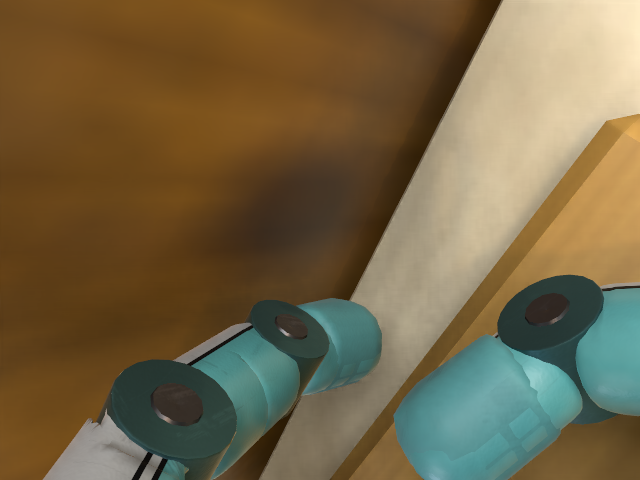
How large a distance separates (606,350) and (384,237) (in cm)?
8.1

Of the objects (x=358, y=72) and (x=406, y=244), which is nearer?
(x=358, y=72)

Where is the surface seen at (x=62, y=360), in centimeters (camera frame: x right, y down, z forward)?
(-4.5, 2.1, 10.5)

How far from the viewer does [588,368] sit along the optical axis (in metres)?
0.085

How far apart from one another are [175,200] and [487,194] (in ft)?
0.246

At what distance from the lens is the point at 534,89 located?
0.442ft

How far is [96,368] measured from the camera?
113 millimetres

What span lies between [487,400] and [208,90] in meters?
0.063

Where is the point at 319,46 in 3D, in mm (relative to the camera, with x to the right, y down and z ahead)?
(0, -35, 110)

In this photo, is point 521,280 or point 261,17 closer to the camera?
point 261,17

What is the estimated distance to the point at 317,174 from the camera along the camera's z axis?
0.433 feet

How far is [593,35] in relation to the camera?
0.127 metres

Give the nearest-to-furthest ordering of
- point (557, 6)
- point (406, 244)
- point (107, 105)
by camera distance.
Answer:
point (107, 105) → point (557, 6) → point (406, 244)

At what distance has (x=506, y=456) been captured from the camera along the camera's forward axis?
88 mm

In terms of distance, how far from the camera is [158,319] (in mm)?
119

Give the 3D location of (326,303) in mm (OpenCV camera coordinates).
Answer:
(1, 14, 131)

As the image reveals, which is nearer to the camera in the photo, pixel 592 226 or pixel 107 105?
pixel 107 105

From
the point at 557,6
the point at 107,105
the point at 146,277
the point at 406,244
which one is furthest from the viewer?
the point at 406,244

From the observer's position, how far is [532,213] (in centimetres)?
13.7

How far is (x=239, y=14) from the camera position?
9.2cm

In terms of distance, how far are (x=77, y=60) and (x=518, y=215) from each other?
99 mm

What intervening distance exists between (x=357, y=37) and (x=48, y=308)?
73 mm

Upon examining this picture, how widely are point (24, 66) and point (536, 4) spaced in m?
0.107
